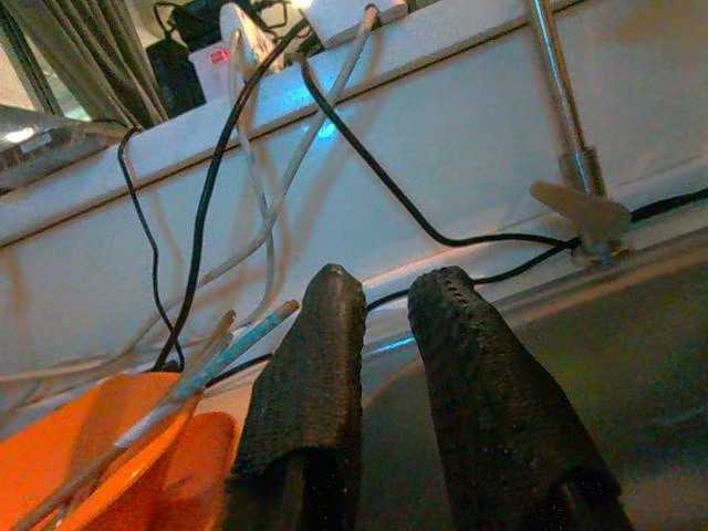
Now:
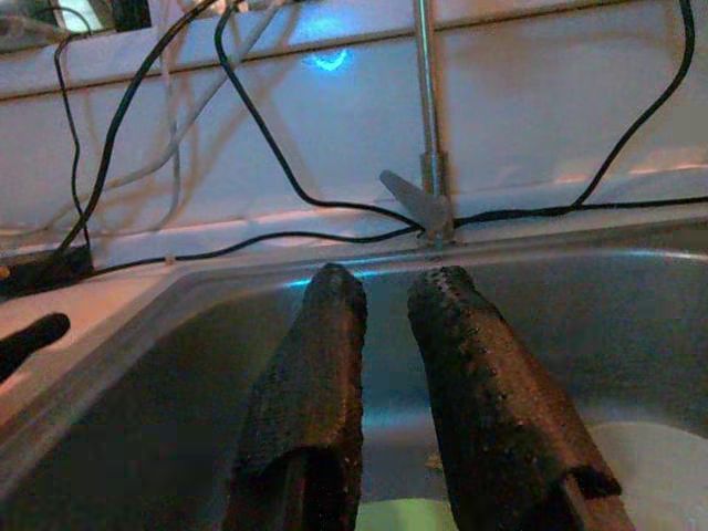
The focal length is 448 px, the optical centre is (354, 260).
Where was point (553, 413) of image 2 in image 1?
on the gripper
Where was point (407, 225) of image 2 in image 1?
[551, 246]
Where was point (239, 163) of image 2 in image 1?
[337, 224]
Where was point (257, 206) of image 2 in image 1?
[364, 268]
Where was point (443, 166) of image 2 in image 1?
[592, 163]
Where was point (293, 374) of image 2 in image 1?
on the gripper
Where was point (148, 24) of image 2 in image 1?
[203, 102]
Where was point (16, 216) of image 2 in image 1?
[93, 346]
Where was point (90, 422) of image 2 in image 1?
out of view
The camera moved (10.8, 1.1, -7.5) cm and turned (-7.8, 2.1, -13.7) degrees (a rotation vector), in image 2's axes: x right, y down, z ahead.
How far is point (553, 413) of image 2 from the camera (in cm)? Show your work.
Match in image 1: it moves with the camera, so can't triangulate
Depth: about 6.0 cm
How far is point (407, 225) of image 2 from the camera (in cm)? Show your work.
Match in image 1: (551, 246)
Lens distortion: small
With the camera's turn undone = (551, 246) rotated by (7.8, -2.1, 13.7) degrees = (538, 231)
Disparity in x = 538 - 407 = 131 px
Pixels from centre = 538 - 354 = 184 px
Depth = (focal length * move right - pixels from centre * move ahead) / disparity = (448 * 10.8 - 184 * (-7.5)) / 131 = (4838.4 - (-1380)) / 131 = 6218.4 / 131 = 47.5 cm
